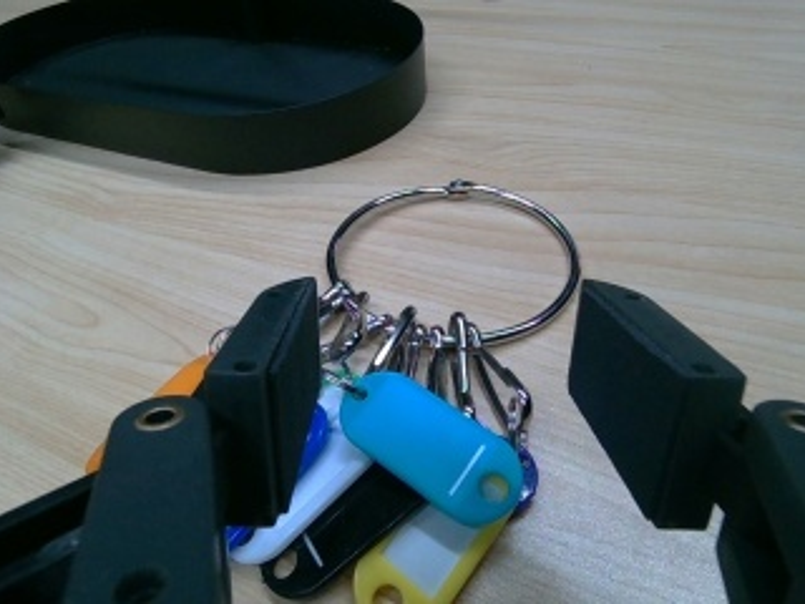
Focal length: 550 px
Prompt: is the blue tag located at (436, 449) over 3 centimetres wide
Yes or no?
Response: No

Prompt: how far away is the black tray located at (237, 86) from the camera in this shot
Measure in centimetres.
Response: ~32.5 centimetres

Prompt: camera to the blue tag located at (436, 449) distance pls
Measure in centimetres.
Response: ~12.5 centimetres

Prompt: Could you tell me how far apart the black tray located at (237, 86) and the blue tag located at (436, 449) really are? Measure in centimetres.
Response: ~27.8 centimetres

